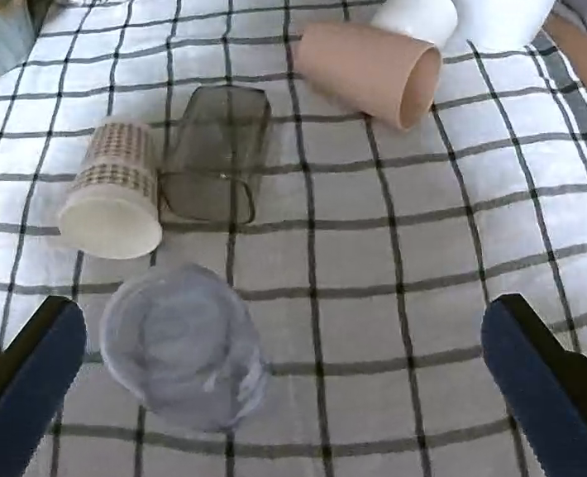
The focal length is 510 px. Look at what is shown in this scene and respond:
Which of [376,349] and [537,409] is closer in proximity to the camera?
[537,409]

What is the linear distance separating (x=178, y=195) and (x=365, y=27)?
20.0 centimetres

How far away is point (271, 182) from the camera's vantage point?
39.2 cm

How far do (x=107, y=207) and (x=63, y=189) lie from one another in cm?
11.2

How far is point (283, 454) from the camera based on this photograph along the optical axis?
0.962ft

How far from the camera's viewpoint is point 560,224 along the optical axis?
0.350m

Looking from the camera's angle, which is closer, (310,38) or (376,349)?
(376,349)

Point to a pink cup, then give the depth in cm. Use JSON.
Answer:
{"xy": [371, 77], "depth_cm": 36.8}

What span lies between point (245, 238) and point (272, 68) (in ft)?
0.591

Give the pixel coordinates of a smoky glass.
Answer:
(216,159)

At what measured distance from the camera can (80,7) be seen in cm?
53.8

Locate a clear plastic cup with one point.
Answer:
[185,354]

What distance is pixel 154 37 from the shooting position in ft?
1.622

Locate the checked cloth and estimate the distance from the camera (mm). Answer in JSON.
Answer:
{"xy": [400, 250], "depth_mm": 355}

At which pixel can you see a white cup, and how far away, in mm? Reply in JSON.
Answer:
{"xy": [412, 11], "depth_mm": 399}

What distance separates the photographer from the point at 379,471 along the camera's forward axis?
0.283 meters

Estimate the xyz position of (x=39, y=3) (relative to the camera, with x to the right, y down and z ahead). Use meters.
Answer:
(-0.318, -0.280, 0.525)

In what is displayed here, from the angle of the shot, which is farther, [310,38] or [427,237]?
[310,38]

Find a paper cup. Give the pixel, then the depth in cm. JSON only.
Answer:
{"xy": [115, 193], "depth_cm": 31.7}

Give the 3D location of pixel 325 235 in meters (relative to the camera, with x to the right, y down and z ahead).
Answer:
(0.023, -0.002, 0.366)

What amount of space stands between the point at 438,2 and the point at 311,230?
232mm

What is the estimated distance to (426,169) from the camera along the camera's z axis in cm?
38.6

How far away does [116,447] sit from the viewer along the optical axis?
0.300 m
